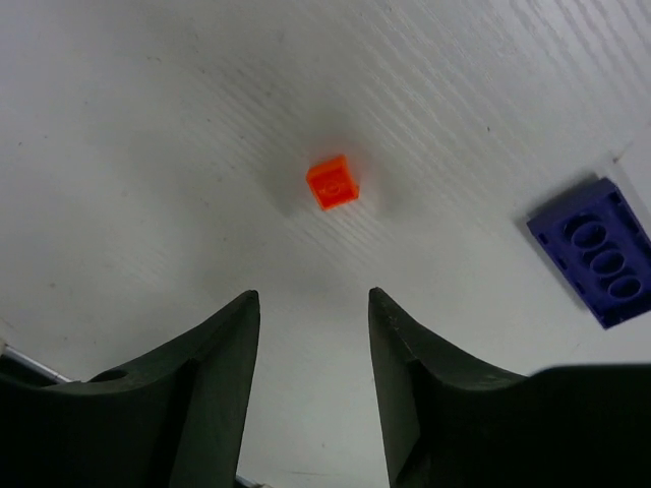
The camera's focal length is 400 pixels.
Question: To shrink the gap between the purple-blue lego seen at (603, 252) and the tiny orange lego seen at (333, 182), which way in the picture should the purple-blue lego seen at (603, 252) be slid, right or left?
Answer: left

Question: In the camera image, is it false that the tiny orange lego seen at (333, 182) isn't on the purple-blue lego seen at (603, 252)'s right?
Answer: no

